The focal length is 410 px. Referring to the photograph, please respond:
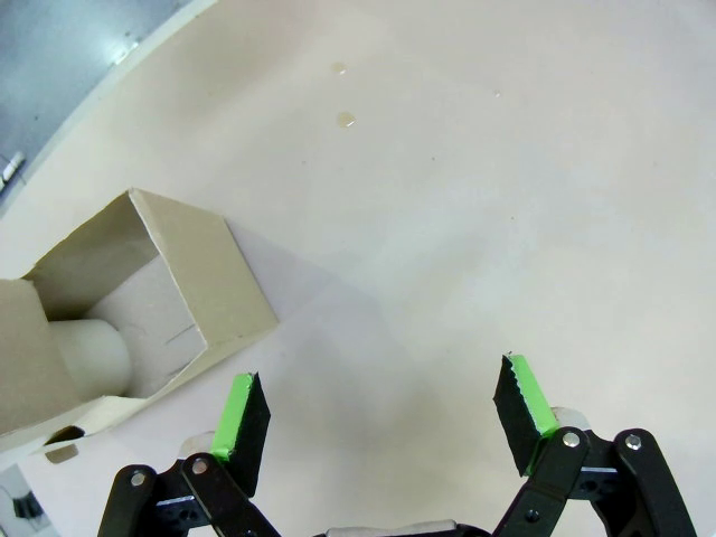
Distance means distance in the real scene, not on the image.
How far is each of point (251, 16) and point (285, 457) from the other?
322mm

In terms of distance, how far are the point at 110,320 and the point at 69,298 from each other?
4.3 centimetres

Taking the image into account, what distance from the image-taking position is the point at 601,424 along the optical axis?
0.21 meters

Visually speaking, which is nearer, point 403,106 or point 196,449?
point 196,449

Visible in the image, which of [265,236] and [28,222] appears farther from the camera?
[28,222]

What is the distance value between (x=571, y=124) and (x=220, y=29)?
268mm

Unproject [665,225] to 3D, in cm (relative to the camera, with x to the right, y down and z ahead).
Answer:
(20.5, -3.3, 21.5)

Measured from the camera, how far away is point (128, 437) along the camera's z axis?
25.9cm

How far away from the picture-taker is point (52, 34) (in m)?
1.37

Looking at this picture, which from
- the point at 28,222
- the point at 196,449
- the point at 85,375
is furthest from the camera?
the point at 28,222

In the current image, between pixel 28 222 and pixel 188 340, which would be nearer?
pixel 188 340

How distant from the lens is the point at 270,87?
258mm

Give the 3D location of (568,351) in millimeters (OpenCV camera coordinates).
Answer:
(128, 47, 221)

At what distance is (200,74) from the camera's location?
0.27 meters

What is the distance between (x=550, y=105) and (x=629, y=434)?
0.22 metres

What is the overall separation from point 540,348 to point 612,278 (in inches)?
2.56

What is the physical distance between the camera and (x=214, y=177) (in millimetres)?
259

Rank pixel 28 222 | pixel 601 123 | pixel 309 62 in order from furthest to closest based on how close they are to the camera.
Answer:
pixel 28 222 > pixel 309 62 > pixel 601 123

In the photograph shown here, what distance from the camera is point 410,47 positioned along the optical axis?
0.24 m

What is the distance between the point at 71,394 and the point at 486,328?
23.0cm

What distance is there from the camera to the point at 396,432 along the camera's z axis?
0.764 ft

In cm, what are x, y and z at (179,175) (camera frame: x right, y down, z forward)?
(-12.6, -7.0, 26.3)

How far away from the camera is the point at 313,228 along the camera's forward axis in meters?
0.25
